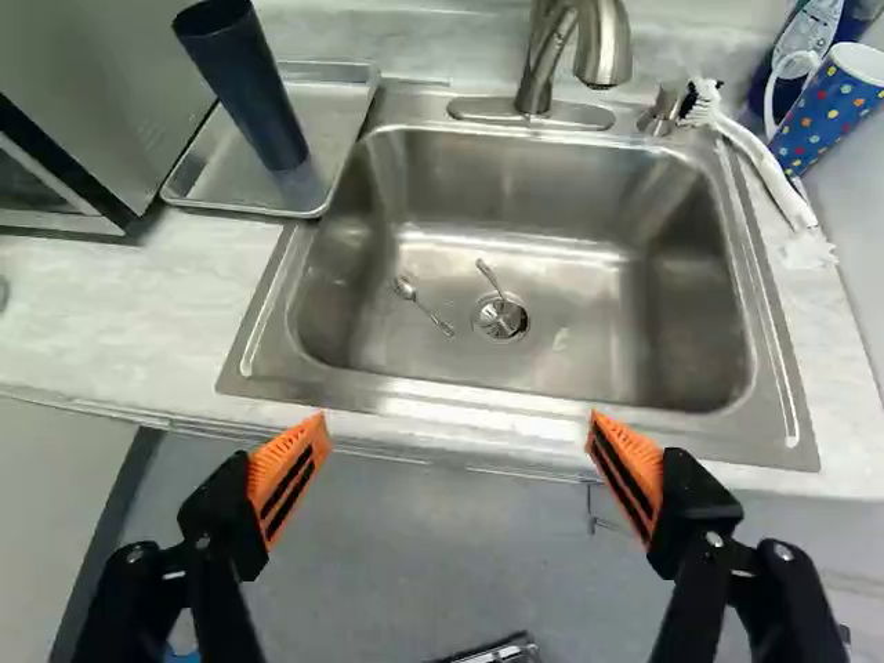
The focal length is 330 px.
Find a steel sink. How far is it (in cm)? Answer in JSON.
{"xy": [651, 323], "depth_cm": 56.1}
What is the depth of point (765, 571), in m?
0.096
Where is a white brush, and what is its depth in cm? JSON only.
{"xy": [768, 174], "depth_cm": 44.8}
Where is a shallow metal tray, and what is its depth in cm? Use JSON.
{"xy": [221, 196], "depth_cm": 46.3}
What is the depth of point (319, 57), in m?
0.548
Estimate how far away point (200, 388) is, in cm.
36.0
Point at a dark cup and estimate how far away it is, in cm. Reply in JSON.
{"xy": [247, 90], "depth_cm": 37.5}
